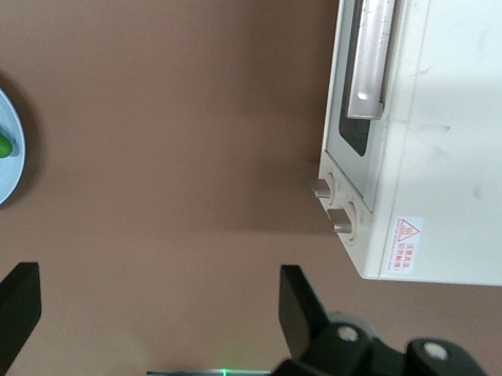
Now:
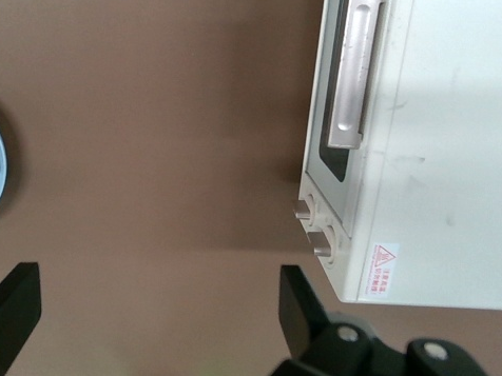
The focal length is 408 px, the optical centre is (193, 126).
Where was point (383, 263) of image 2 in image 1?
[406, 238]
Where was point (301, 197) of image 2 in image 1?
[320, 176]
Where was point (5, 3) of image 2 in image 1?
out of view
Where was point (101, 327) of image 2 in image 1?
[121, 309]
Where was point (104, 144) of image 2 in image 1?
[121, 126]
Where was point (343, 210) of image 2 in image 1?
[364, 184]
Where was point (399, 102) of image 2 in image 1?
[422, 68]
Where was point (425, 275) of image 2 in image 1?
[451, 251]
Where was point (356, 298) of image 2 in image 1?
[379, 275]
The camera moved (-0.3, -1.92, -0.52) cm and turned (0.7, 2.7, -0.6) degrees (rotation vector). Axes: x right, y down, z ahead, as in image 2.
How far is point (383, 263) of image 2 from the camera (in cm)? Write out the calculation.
In image 1: (406, 238)
Lens distortion: small
Corrected for the turn = (406, 238) rotated by (-0.7, -2.7, 0.6) degrees = (382, 243)
Shift in y = 243 - 263 = -20 px
Pixels from centre = 243 - 126 = 117 px
Depth = (focal length · move down - pixels from centre · move ahead) / shift = (408 · (-1.92) - 117 · (-0.52)) / (-20) = (-783.36 - (-60.84)) / (-20) = -722.52 / (-20) = 36.1 cm
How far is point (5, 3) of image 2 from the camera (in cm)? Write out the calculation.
In image 1: out of view, so can't triangulate
Depth by eye ≈ 49.2 cm
